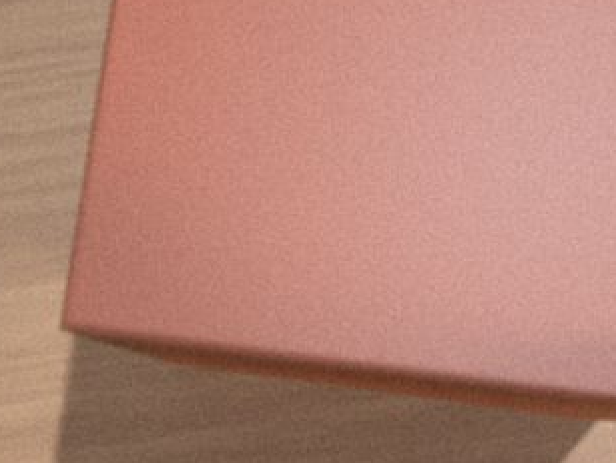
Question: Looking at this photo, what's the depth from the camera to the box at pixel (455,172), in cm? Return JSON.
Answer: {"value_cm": 10.1}

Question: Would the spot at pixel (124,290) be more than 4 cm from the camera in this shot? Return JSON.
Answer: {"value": true}

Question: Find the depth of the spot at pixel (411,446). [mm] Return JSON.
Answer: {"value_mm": 169}

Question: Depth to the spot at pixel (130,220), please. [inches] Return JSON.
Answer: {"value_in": 4.0}

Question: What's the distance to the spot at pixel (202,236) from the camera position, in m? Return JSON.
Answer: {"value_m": 0.100}

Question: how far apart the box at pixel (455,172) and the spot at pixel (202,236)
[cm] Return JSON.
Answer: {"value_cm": 2.8}

